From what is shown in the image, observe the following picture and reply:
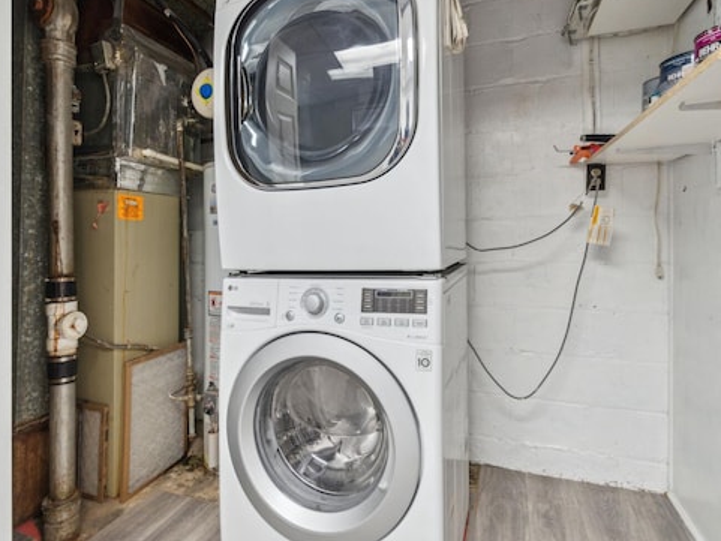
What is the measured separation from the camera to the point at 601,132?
182cm

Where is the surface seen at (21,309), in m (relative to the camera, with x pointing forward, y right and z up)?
(1.62, -1.32, -0.15)

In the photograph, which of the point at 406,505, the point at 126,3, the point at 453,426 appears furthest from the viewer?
the point at 126,3

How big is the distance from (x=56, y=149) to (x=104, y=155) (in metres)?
0.20

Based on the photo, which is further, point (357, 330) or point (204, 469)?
point (204, 469)

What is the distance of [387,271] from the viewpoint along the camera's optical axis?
1.18 metres

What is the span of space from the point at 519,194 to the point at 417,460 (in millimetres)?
1312

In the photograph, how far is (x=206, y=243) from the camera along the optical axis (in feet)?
6.85

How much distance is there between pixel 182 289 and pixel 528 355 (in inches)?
66.6

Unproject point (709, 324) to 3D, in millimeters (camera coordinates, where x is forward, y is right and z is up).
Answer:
(1486, 1138, -175)

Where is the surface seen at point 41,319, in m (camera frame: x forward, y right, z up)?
(1.69, -1.29, -0.20)

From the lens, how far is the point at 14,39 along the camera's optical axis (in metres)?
1.57

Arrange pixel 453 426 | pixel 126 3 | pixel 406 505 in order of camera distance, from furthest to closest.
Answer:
pixel 126 3 → pixel 453 426 → pixel 406 505

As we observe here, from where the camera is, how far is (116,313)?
5.73 ft

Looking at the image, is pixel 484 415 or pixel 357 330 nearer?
pixel 357 330

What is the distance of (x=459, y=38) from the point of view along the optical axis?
1.24m

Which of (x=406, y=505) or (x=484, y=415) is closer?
(x=406, y=505)

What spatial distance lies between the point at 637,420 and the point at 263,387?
1.56 meters

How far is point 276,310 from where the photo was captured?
1.19 m

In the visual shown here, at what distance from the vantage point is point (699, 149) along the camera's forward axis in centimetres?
148

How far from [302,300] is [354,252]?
194 mm

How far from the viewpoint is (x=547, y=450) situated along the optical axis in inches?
76.7

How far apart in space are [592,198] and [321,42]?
4.25 feet
